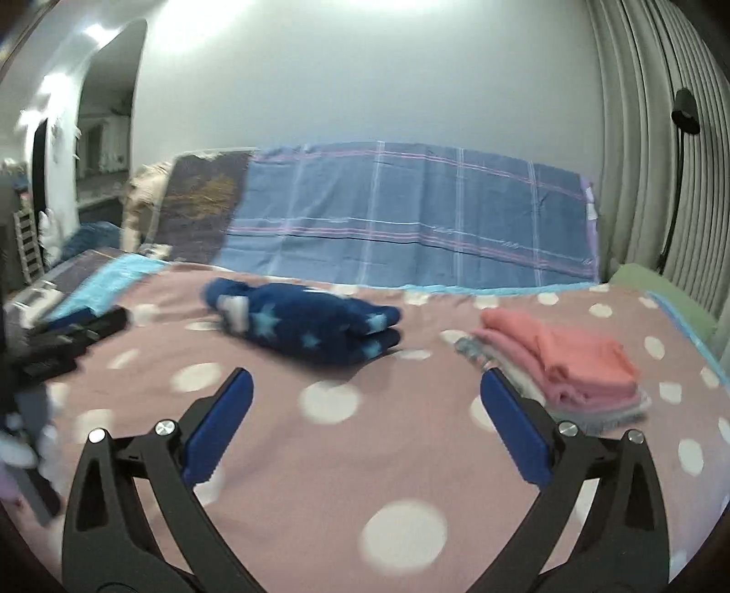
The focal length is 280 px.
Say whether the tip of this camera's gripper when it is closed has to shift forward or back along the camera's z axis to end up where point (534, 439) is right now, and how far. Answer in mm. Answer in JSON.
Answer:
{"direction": "back", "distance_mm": 63}

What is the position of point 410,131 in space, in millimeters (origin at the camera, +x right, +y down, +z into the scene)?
(187, -661, 1021)

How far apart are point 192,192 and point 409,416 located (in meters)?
1.242

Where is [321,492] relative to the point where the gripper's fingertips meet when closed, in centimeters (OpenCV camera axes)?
(-3.8, 13.1, 6.0)

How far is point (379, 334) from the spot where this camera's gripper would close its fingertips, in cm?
28.0

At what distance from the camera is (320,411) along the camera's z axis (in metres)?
0.282

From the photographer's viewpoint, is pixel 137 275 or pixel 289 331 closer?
pixel 289 331

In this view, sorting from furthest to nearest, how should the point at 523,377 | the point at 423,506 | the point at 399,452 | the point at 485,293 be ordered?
the point at 485,293 > the point at 523,377 > the point at 399,452 > the point at 423,506

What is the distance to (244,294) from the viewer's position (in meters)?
0.433

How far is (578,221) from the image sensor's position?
0.866 m

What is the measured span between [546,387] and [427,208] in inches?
30.84

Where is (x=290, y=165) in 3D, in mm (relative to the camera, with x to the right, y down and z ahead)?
(-296, -501, 1019)

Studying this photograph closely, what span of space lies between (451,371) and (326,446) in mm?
206

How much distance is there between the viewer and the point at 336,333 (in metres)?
0.351

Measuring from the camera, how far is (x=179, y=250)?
0.969m

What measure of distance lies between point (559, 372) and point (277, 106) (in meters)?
1.370

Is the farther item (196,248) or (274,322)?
(196,248)

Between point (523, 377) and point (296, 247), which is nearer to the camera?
point (523, 377)

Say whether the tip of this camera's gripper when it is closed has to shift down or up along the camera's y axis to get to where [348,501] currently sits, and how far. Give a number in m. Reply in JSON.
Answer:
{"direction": "down", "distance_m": 0.136}

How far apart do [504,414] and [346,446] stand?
19.5 cm

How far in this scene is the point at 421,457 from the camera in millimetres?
229

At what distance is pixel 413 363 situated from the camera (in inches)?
15.06

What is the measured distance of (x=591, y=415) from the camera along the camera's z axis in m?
0.203

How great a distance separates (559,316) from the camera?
532mm

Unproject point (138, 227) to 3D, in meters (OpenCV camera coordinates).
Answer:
(-1.094, -0.309, 1.005)

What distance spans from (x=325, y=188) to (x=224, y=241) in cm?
42.8

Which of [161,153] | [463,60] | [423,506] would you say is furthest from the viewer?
[161,153]
